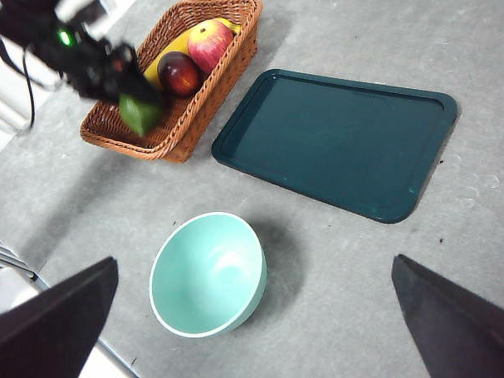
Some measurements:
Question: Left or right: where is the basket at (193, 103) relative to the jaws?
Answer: left

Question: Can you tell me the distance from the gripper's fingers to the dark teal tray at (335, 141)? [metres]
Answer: About 0.334 metres.

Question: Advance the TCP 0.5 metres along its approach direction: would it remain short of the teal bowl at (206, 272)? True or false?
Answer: False

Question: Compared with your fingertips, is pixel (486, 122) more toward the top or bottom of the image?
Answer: Pixel (486, 122) is nearer the top of the image than the fingertips.

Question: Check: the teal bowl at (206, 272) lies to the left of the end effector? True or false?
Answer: True

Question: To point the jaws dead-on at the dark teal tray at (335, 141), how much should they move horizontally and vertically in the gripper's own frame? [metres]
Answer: Move 0.093 metres to the right and 0.046 metres down.

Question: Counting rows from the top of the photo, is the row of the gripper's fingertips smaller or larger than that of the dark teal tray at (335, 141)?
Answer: The row number is larger for the gripper's fingertips.

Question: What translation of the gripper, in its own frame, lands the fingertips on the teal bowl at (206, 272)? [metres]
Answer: Using the gripper's own axes, the move from the fingertips to the teal bowl at (206, 272) is 0.053 metres to the left, 0.172 metres down and 0.239 metres forward.

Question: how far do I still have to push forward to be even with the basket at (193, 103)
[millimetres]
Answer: 378 millimetres ahead.

